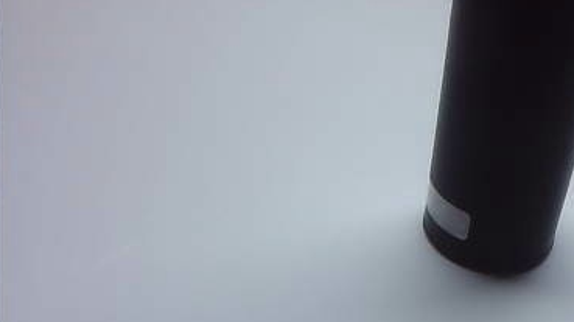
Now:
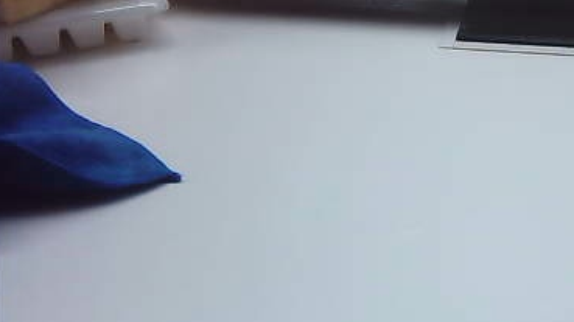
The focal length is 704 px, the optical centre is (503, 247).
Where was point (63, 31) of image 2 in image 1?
out of view
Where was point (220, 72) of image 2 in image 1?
out of view
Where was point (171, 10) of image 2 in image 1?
out of view
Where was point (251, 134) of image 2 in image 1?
out of view
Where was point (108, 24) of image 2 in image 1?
out of view
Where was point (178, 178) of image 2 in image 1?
out of view
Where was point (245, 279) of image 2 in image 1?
out of view
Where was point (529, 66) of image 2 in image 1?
out of view
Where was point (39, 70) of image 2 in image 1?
out of view
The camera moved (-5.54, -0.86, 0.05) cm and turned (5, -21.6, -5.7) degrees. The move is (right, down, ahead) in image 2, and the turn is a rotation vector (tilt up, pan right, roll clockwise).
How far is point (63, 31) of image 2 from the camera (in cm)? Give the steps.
In image 1: out of view, so can't triangulate
Depth ≈ 55.2 cm
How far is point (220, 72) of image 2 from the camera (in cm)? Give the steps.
In image 1: out of view, so can't triangulate
Depth ≈ 53.4 cm
